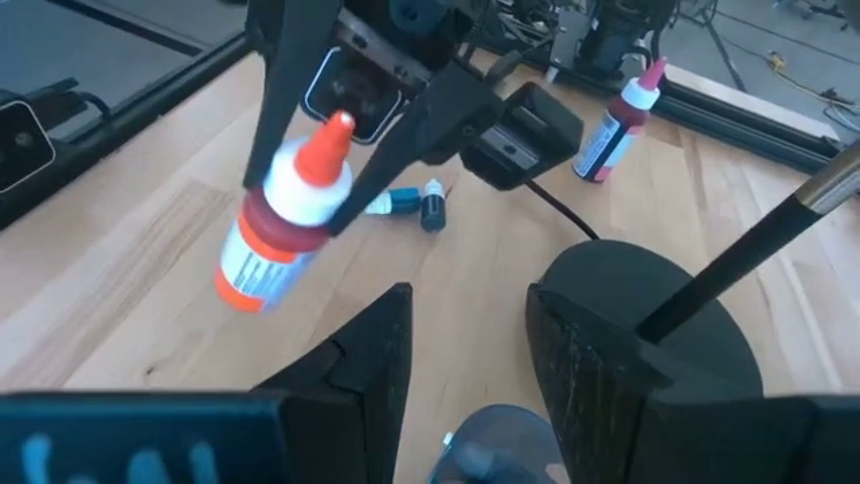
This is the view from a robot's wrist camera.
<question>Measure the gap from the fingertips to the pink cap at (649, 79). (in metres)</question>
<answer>0.328 m</answer>
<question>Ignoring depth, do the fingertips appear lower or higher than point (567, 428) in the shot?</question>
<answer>higher</answer>
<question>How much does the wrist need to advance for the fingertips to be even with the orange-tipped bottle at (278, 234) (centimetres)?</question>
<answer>4.6 cm</answer>
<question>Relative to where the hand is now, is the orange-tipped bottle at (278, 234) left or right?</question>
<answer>left</answer>
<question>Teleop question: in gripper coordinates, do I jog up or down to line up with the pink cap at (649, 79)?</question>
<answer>up</answer>
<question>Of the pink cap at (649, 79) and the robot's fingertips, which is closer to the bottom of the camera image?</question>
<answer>the robot's fingertips</answer>
